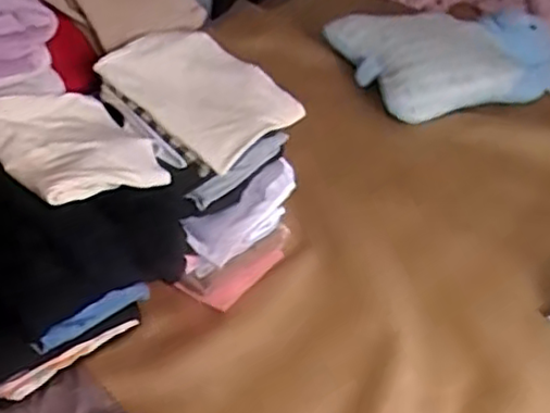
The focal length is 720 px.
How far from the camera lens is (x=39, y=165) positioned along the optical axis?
0.852 m

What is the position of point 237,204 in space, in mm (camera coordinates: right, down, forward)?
(-53, -2, 1010)

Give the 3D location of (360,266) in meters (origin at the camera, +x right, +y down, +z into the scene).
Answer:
(0.130, 0.092, 1.094)

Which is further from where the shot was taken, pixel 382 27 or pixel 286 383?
pixel 382 27

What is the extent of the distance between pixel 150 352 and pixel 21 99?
1.199 feet

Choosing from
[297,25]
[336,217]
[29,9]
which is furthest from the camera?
[297,25]

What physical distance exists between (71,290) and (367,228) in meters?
0.519

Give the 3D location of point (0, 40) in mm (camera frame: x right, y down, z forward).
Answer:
(-321, -194, 833)

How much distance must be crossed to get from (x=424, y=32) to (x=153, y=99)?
2.501 ft

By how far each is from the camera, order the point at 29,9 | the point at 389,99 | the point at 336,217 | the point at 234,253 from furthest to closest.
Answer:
the point at 389,99 > the point at 336,217 > the point at 234,253 > the point at 29,9

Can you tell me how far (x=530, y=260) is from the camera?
1.161 m

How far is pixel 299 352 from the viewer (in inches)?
38.02

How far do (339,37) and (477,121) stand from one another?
35.1 cm

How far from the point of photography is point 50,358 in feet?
2.864

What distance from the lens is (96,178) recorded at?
83.9 centimetres

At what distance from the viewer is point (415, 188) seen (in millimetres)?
1301

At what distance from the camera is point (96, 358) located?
910 millimetres

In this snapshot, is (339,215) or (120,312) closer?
(120,312)

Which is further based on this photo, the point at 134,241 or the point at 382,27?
the point at 382,27

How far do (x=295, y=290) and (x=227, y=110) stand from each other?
28.2 cm

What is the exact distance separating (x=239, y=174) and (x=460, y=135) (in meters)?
0.648

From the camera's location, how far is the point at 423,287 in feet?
3.553

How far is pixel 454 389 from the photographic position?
93.9 centimetres
